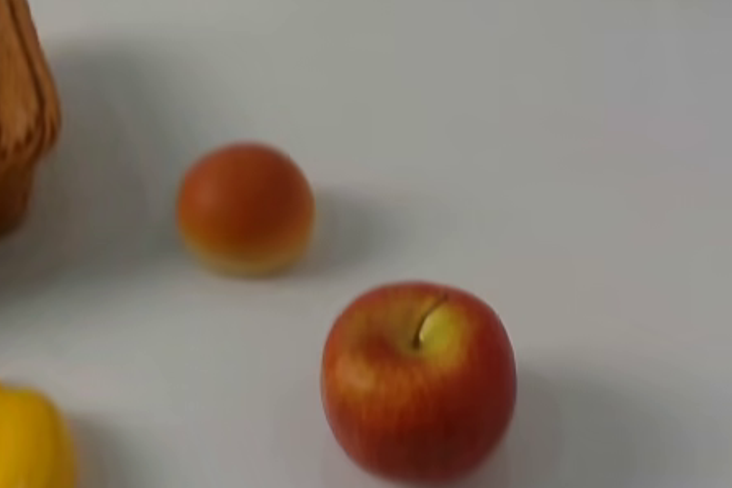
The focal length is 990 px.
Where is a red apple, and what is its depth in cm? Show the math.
Position in the image: (418, 384)
Opposite edges: (419, 282), (419, 483)
Apparent size = 483 - 282 = 201 px
Real size ~ 7.9 cm
Distance = focal length * real size / apparent size = 990 * 7.9 / 201 = 38.9 cm
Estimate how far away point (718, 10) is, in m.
0.634
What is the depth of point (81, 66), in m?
0.604
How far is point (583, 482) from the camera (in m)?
0.413
